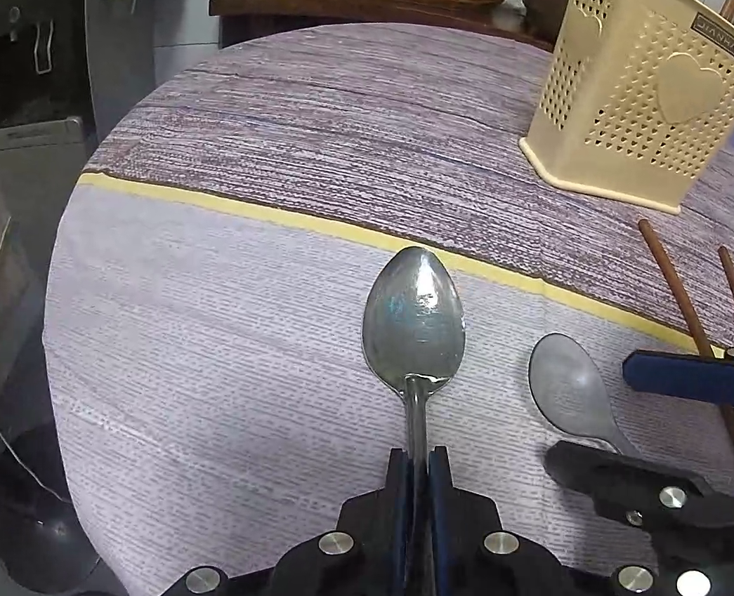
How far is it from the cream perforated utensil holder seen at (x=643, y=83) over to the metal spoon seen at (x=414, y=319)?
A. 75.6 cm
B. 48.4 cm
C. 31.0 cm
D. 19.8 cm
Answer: D.
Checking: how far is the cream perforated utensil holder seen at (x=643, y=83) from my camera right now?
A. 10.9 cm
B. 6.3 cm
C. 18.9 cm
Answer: C.
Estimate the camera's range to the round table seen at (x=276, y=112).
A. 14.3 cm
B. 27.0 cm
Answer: B.
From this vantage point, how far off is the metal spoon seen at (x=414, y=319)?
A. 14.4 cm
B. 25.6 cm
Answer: A.
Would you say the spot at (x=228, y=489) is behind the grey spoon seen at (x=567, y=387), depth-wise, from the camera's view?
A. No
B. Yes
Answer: A.
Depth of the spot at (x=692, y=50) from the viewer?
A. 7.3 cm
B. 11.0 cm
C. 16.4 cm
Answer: C.
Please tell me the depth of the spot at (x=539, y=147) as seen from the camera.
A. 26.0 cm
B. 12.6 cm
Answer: A.
